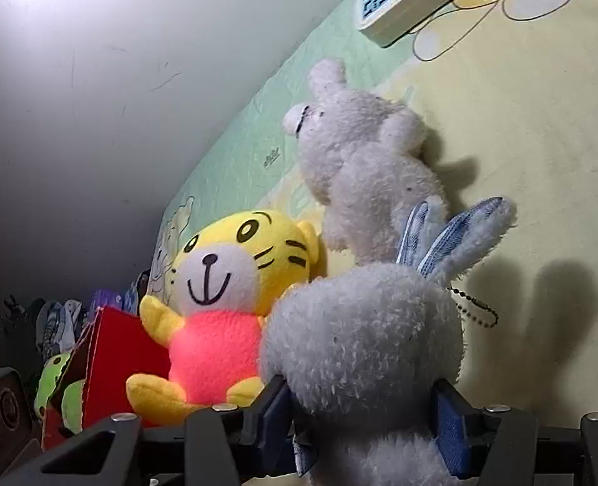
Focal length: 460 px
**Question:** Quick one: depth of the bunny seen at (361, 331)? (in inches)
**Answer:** roughly 4.8 inches

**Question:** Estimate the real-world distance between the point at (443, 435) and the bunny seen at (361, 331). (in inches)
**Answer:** roughly 1.4 inches

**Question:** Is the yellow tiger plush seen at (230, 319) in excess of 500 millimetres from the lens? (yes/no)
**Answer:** no

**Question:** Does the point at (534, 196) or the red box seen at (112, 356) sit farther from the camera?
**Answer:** the red box seen at (112, 356)

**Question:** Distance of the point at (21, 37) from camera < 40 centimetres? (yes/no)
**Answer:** no

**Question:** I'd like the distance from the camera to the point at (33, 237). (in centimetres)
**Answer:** roughly 95.4 centimetres

